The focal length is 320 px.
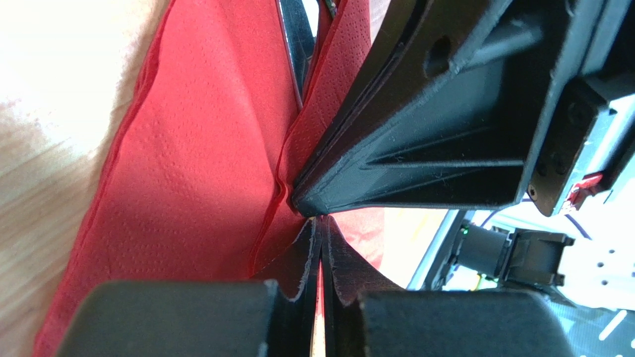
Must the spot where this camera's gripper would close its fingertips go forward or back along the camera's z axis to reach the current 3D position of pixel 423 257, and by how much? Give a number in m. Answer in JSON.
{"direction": "forward", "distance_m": 0.225}

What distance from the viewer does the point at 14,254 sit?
0.066 m

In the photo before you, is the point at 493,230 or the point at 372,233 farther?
the point at 493,230

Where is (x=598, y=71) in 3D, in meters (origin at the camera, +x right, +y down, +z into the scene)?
(0.062, -0.025, 0.071)

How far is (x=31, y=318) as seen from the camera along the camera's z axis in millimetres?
72

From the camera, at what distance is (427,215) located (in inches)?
13.17

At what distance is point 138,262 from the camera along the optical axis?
0.278 feet

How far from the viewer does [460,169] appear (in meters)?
0.115

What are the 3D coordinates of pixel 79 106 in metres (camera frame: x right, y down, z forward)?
(-0.052, -0.016, 0.068)

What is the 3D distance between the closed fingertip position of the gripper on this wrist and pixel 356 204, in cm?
2.9

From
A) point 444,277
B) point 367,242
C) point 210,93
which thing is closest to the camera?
point 210,93

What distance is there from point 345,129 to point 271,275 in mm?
53

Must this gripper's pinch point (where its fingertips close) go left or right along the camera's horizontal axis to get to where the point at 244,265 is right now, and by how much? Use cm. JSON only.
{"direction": "left", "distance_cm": 2.8}

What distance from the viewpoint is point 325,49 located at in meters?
0.124

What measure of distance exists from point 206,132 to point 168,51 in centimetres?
2.3

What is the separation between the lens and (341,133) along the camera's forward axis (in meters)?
0.108

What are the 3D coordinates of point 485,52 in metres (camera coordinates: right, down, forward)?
(0.035, -0.028, 0.069)

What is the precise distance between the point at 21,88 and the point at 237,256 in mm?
75

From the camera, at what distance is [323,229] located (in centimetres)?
12.0

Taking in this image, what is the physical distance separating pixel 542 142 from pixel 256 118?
0.085 m

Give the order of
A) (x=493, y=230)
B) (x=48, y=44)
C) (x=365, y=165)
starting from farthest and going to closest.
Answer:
(x=493, y=230), (x=365, y=165), (x=48, y=44)

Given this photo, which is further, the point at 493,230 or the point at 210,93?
the point at 493,230

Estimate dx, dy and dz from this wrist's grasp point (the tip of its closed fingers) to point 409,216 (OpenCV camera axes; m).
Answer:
(0.078, 0.012, 0.134)

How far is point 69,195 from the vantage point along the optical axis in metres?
0.071

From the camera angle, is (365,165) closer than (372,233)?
Yes

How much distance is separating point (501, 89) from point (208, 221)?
0.094 metres
